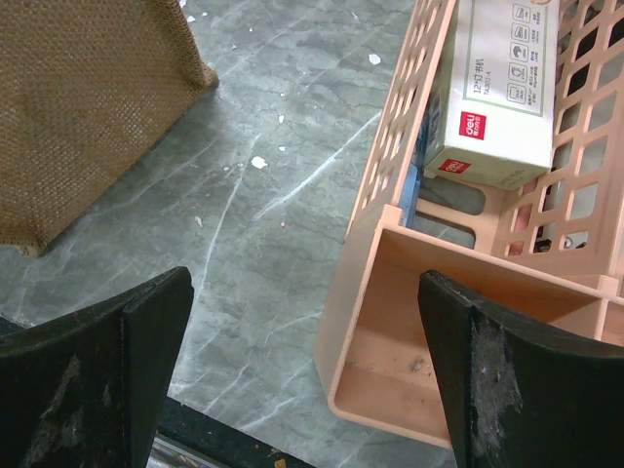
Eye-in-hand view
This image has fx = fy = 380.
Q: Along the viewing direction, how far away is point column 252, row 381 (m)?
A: About 0.201 m from the camera.
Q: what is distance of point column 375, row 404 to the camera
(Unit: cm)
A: About 14.6 cm from the camera.
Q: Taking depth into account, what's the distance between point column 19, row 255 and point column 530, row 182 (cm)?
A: Just about 27.1 cm.
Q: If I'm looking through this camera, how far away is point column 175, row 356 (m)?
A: That's 0.131 m.
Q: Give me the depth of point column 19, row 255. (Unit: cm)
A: It's about 19.9 cm away.
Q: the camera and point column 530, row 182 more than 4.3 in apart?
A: Yes.
